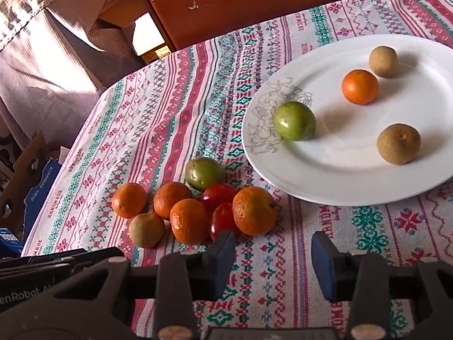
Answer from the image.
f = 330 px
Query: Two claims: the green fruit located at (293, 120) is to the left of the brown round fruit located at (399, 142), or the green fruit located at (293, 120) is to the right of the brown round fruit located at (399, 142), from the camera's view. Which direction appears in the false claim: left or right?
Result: Right.
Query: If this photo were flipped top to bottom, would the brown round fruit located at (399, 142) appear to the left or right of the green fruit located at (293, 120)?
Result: Right.
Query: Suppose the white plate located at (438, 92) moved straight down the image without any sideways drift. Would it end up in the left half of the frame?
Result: No.
